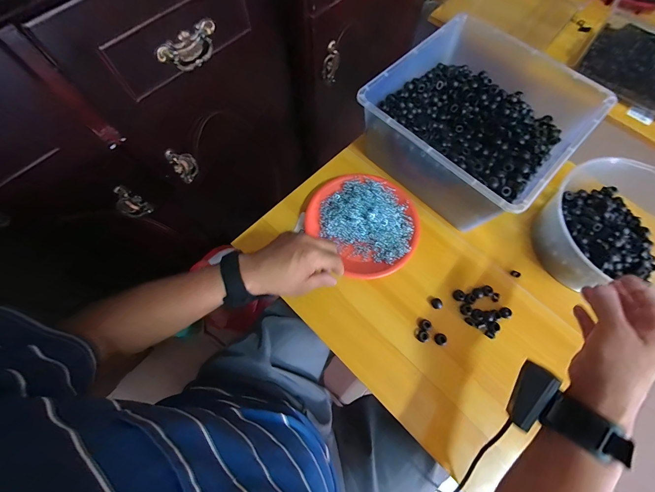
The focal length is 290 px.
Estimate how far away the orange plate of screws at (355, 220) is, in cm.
52.1
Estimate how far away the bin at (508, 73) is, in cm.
51.8
